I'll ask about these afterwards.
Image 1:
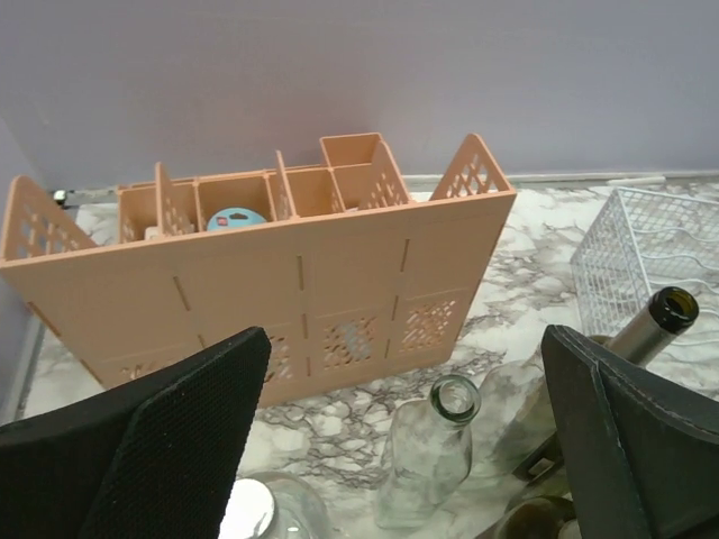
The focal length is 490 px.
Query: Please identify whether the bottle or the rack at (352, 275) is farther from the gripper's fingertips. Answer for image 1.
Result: The rack.
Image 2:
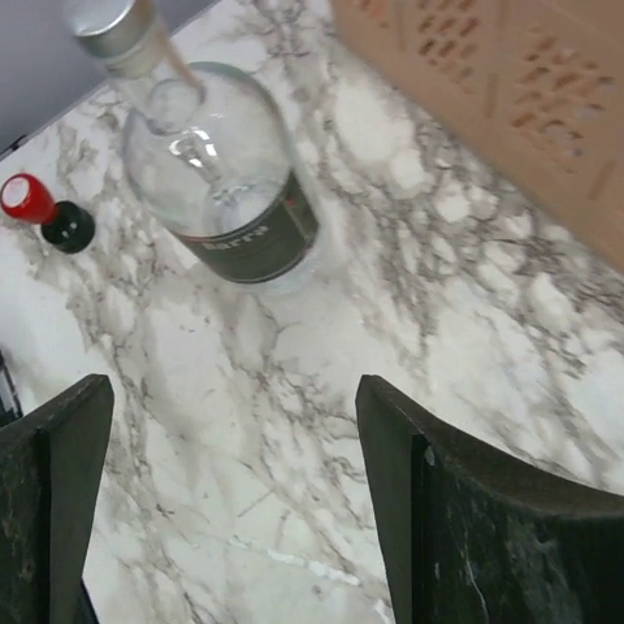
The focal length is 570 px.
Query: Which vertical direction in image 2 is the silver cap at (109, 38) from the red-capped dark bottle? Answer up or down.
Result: Up.
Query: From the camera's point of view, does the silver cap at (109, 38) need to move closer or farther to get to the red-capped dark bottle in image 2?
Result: Farther.
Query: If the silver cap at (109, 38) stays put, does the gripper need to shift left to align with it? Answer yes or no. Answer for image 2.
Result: Yes.
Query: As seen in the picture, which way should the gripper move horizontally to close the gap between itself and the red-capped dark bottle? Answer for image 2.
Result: Left.
